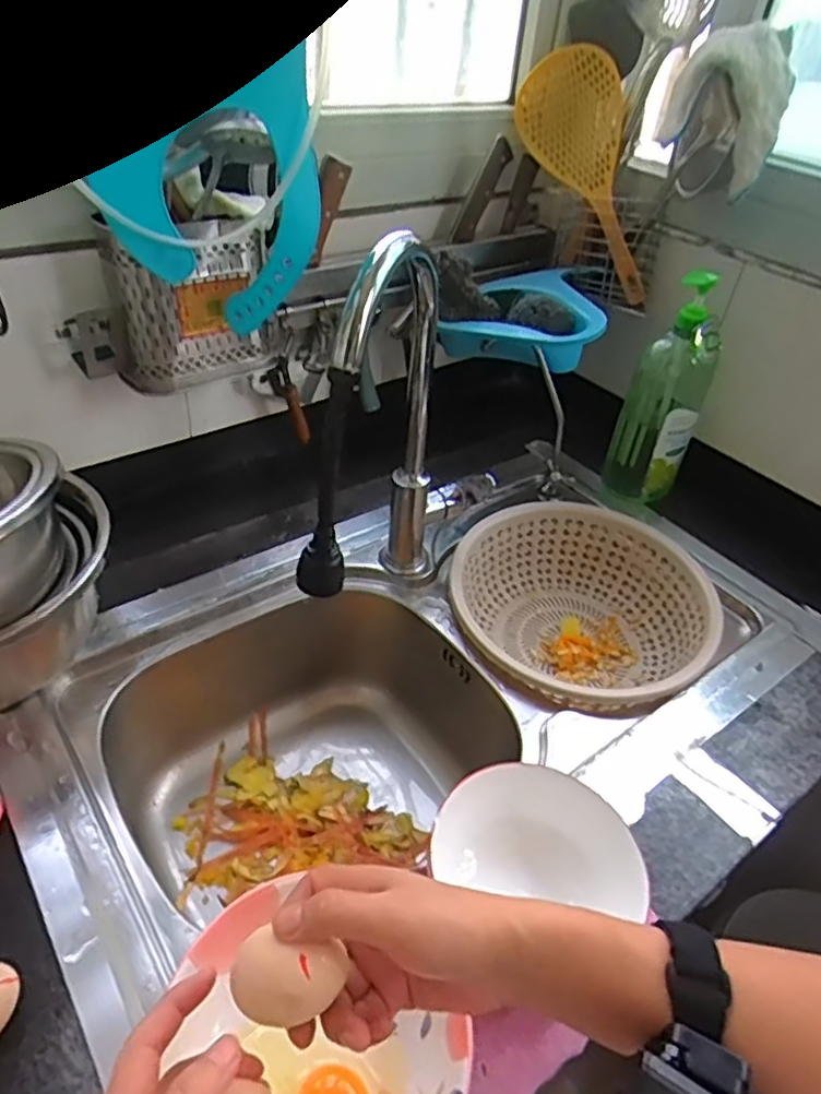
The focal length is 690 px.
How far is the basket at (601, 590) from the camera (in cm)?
81.9
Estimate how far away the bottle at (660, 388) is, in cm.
88.4
